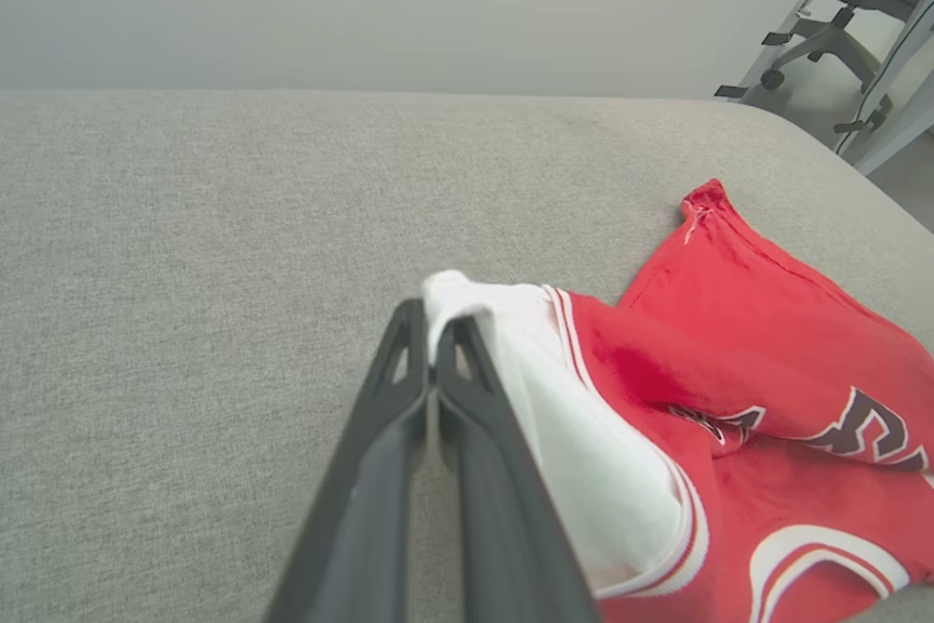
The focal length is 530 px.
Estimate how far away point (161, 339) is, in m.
0.23
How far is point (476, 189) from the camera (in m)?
0.36
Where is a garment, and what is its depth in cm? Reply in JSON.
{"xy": [779, 471], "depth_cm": 25.2}
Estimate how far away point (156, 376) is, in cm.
21.9
